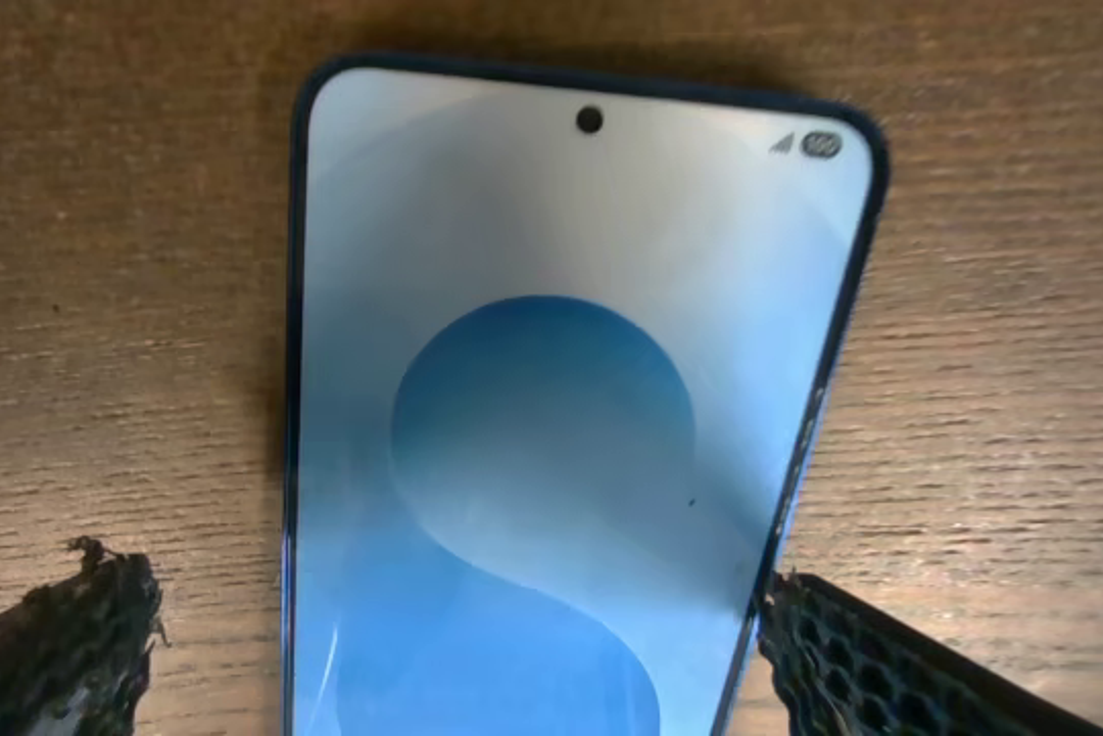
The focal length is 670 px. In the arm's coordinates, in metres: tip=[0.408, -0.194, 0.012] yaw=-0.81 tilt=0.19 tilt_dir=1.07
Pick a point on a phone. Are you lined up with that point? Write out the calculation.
Phone: at (583, 236)
Going straight down, the gripper lands at: (470, 568)
Offset right in the image ≈ 0.014 m
Offset up in the image ≈ 0.051 m
Image right, in the arm's axes = (cos(yaw), sin(yaw)) = (cos(-0.81), sin(-0.81)) = (0.689, -0.724)
Image up, in the arm's axes = (-sin(yaw), cos(yaw)) = (0.724, 0.689)
Move = offset right × image right + offset up × image up = 0.014 × (0.689, -0.724) + 0.051 × (0.724, 0.689) = (0.047, 0.025) m
Goal = tip + move = (0.408, -0.194) + (0.047, 0.025) = (0.455, -0.169) m
Length of the move = √(0.047² + 0.025²) = 0.053 m
Lined up (within 0.02 m)? 0.053 ≥ 0.02, so no
